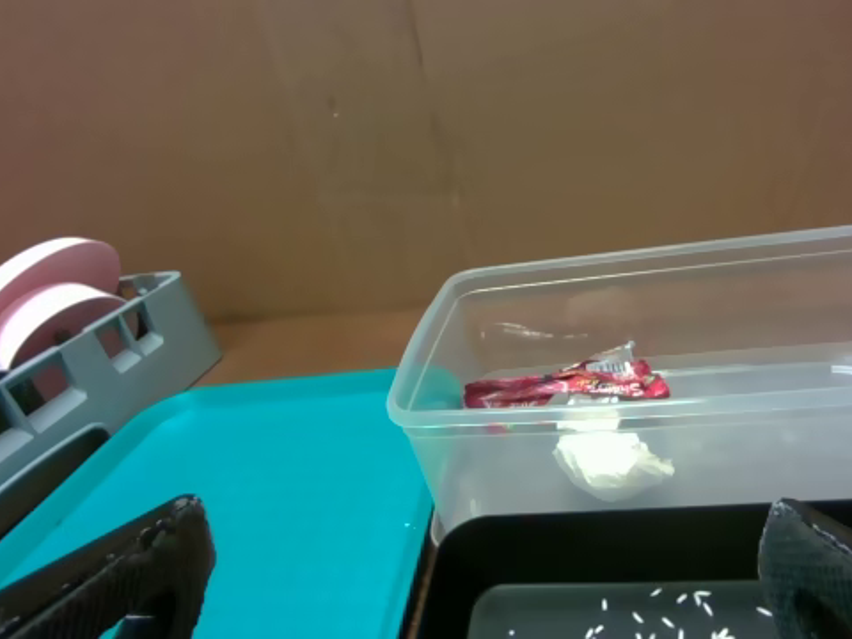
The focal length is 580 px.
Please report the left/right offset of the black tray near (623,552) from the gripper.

6.9 cm to the right, more or less.

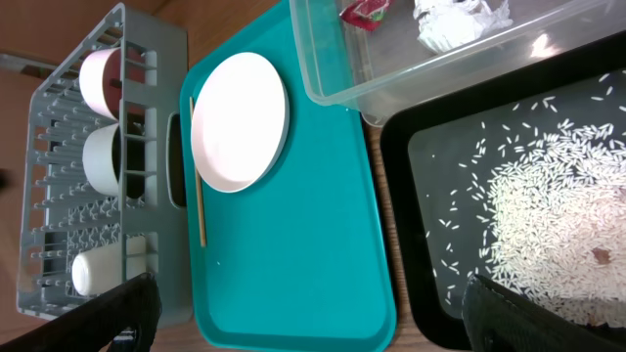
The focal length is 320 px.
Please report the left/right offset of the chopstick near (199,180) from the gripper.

17.2 cm to the left, more or less.

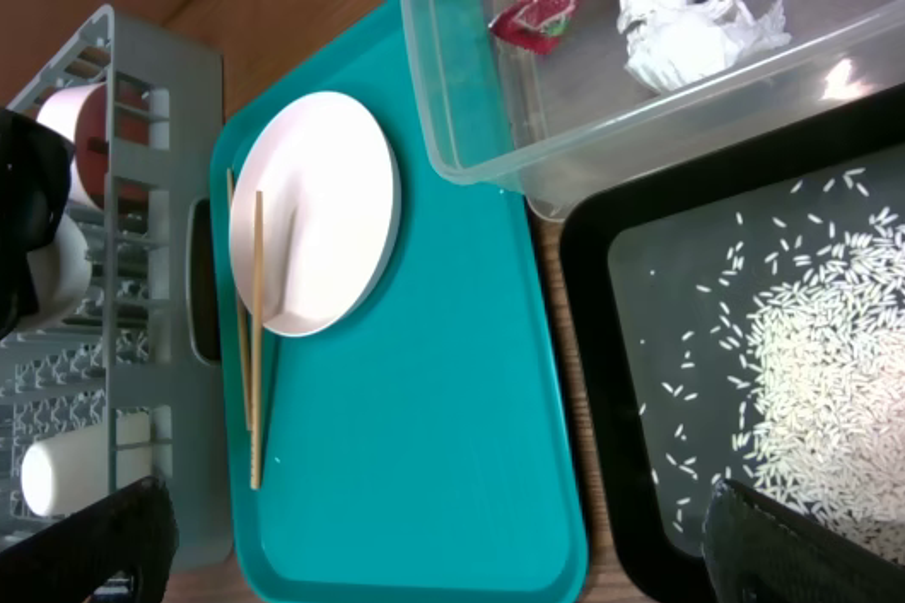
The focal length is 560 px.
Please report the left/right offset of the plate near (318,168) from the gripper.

9.7 cm to the left, more or less.

